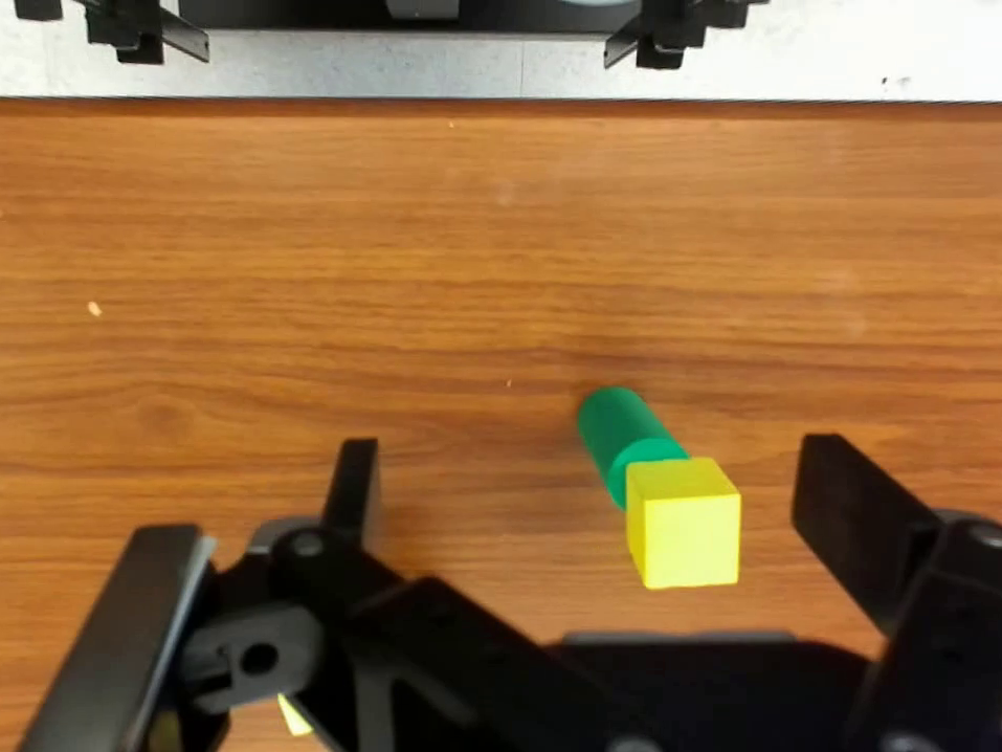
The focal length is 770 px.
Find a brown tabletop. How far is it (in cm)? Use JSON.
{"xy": [378, 262], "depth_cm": 30.4}
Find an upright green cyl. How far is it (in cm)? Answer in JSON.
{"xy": [627, 434], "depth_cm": 27.2}
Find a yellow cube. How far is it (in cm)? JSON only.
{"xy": [688, 531], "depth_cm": 23.8}
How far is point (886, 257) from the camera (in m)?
0.306
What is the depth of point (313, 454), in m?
0.323
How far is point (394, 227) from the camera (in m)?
0.301
